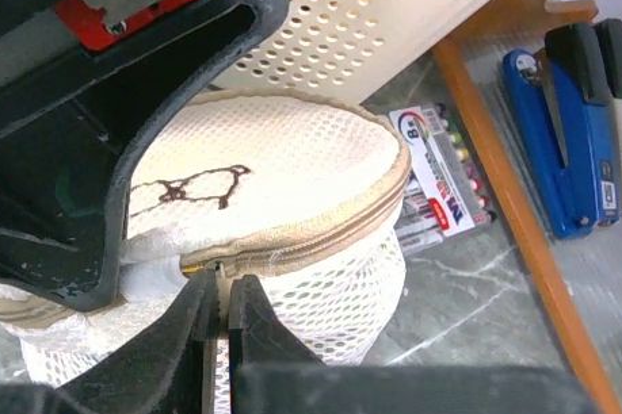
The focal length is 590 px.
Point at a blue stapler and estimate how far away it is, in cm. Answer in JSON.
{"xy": [553, 79], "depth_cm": 42.4}
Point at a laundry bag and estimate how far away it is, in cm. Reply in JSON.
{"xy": [270, 177], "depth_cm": 20.6}
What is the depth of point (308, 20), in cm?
28.8
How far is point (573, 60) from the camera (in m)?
0.408
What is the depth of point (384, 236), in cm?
18.1
